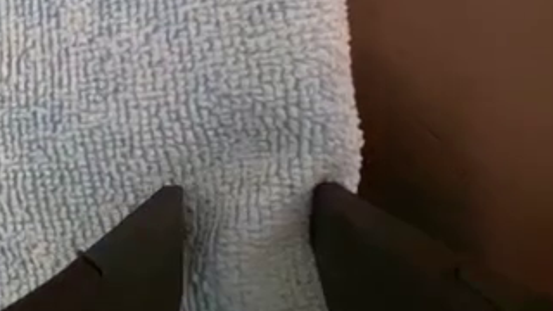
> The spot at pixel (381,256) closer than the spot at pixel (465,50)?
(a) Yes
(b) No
(a)
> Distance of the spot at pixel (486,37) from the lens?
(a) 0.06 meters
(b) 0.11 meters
(b)
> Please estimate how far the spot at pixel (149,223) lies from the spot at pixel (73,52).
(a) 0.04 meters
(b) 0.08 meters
(a)
